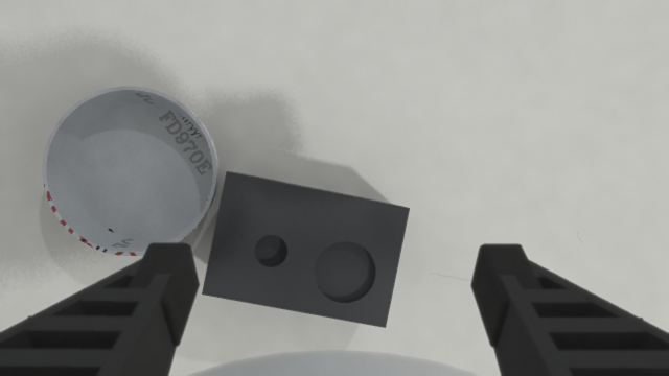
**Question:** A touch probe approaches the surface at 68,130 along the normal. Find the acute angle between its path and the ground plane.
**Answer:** 8 deg.

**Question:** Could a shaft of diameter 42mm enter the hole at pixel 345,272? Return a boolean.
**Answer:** False

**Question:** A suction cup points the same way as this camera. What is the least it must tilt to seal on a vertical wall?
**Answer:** 86 deg.

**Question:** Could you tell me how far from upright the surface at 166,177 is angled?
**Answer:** 90 deg.

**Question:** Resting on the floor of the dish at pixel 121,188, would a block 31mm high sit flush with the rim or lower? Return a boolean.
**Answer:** False

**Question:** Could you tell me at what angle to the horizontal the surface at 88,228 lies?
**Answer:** 78 deg.

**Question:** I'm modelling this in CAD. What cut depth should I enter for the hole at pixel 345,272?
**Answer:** 4mm.

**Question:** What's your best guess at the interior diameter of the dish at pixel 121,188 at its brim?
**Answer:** 69mm.

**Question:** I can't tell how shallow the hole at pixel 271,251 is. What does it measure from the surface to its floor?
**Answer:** 6mm.

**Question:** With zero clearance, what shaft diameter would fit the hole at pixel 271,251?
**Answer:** 13mm.

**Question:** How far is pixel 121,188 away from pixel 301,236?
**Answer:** 92mm.

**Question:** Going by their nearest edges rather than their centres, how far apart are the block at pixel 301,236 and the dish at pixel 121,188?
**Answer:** 6mm.

